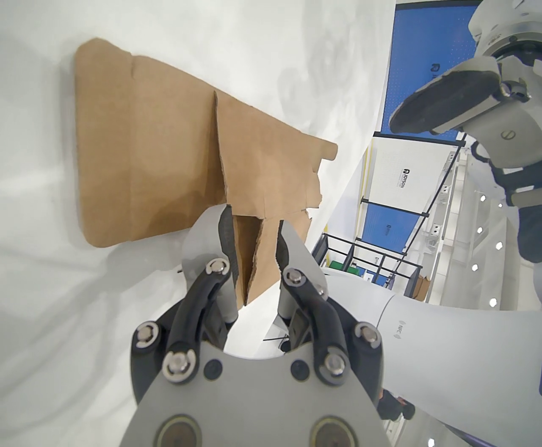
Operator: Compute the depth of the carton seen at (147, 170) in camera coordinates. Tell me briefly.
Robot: The carton seen at (147, 170) sits 94 millimetres from the camera.
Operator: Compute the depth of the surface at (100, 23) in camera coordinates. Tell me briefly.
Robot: The surface at (100, 23) sits 63 millimetres from the camera.
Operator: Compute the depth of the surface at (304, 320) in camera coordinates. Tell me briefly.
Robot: The surface at (304, 320) sits 74 millimetres from the camera.
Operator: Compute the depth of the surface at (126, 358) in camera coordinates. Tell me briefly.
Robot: The surface at (126, 358) sits 117 millimetres from the camera.
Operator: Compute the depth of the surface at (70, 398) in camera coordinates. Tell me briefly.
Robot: The surface at (70, 398) sits 92 millimetres from the camera.
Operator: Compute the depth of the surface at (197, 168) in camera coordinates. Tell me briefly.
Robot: The surface at (197, 168) sits 117 millimetres from the camera.
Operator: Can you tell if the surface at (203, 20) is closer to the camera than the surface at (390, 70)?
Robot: Yep.
